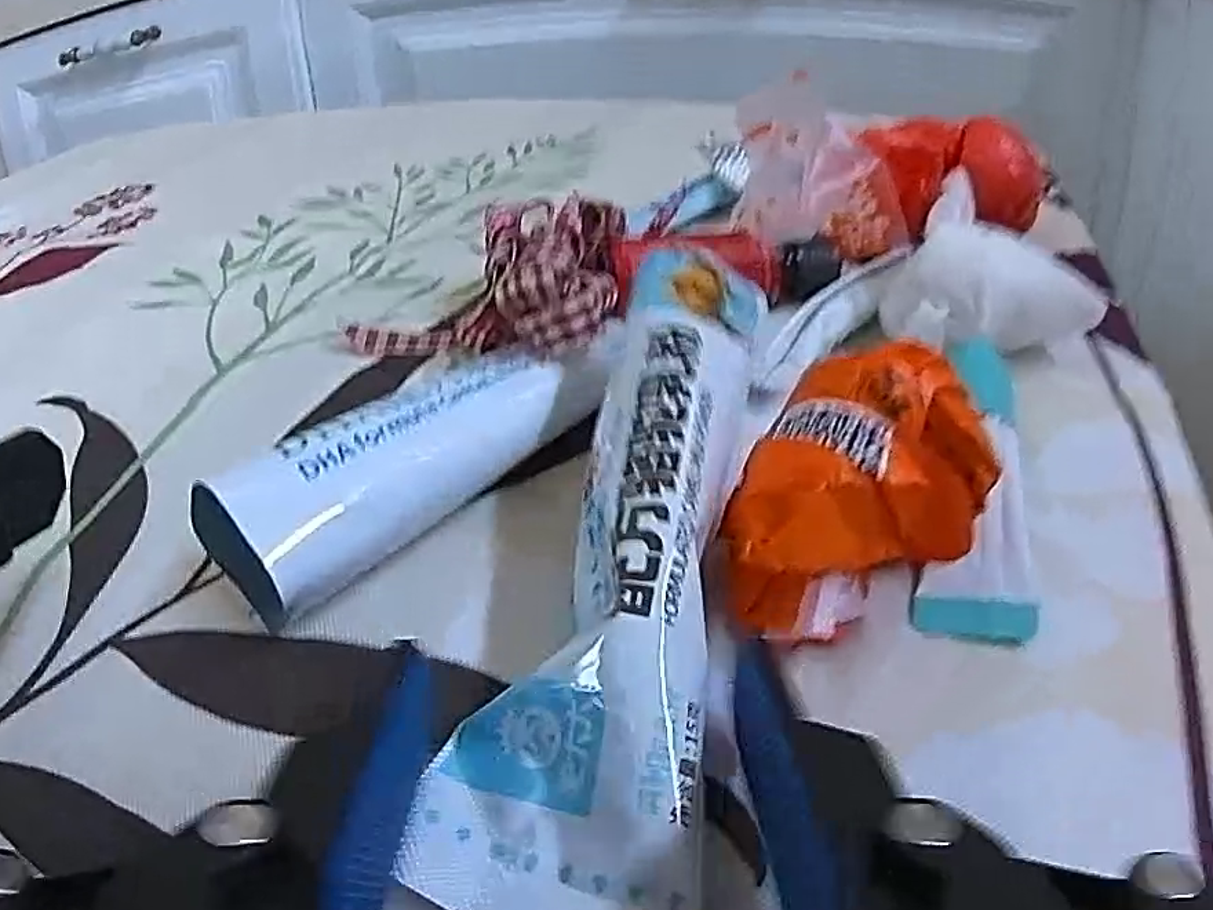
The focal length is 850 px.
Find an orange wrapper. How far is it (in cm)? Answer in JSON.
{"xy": [875, 468], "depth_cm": 12.7}
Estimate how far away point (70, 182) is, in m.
0.505
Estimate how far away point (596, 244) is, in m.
0.236
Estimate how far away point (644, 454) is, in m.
0.138
